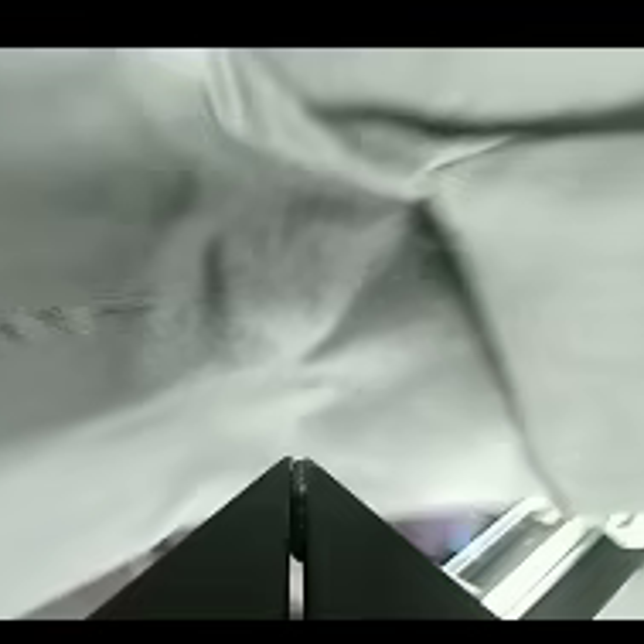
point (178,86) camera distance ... 0.215 meters.
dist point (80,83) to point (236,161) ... 0.054 meters.
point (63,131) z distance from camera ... 0.196 meters.
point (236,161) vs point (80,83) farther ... Point (236,161).
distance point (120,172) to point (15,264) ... 0.036 meters.
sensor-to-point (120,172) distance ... 0.211 meters.
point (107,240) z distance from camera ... 0.215 meters.
